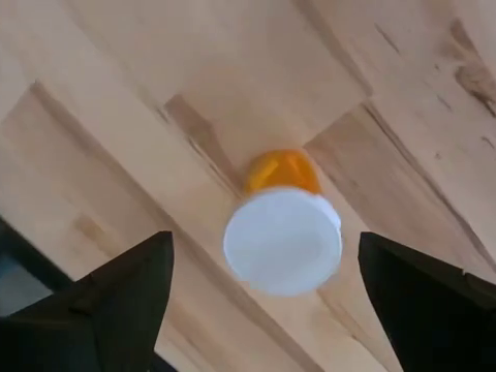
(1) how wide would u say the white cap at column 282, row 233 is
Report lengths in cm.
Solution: ~4.5 centimeters
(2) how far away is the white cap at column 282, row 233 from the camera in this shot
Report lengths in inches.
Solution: ~5.0 inches
